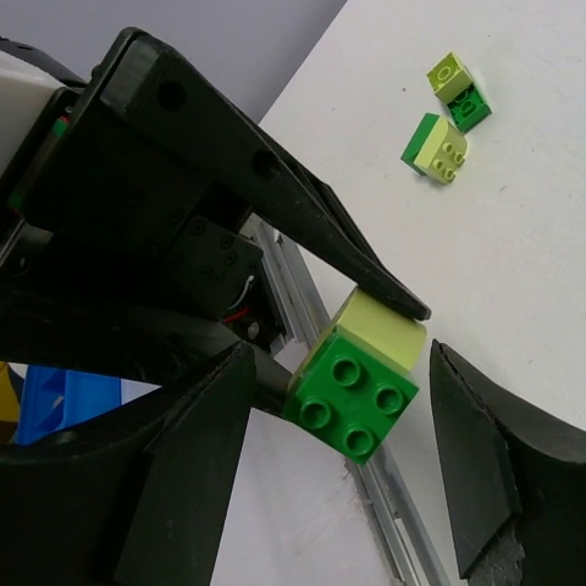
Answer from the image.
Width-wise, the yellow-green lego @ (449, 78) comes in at 3.5 cm.
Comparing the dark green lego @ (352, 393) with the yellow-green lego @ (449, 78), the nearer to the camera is the dark green lego.
